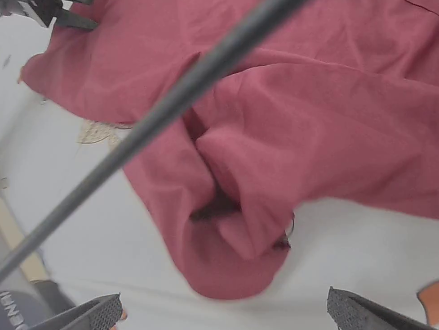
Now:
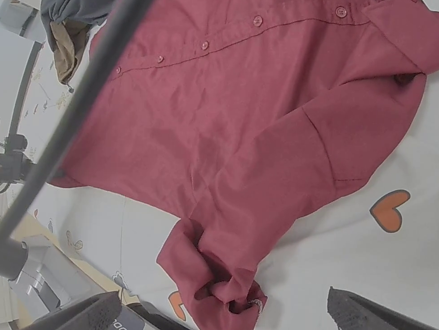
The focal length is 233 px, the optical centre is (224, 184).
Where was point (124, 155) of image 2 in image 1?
[97, 84]
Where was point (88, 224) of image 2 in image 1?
[22, 160]
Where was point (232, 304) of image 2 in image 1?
moved
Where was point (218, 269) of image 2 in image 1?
moved
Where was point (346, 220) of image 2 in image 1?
[391, 291]
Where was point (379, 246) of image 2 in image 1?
out of view
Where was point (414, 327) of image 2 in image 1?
on the gripper
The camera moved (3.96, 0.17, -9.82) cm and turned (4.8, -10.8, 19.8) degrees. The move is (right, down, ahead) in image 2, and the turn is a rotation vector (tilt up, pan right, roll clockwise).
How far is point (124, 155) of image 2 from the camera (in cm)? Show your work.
In image 1: (97, 84)
Lens distortion: too large to triangulate
Depth by eye ≈ 35.1 cm
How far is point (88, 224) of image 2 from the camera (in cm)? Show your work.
In image 1: (22, 160)
Lens distortion: too large to triangulate
Depth by eye ≈ 40.8 cm
